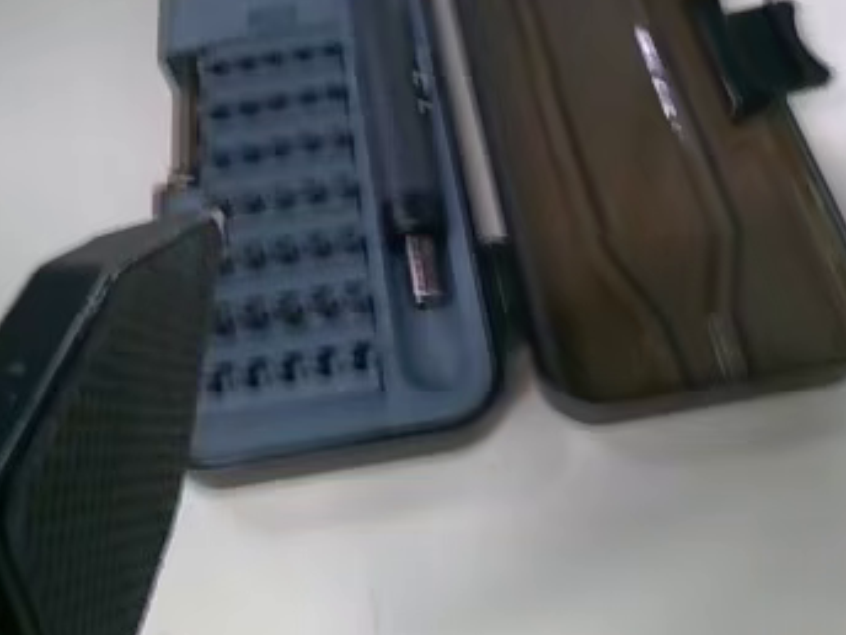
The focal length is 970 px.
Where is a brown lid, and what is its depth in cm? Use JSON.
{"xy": [652, 109], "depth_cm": 27.6}
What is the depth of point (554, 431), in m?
0.227
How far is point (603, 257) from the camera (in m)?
0.247
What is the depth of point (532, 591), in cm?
20.6
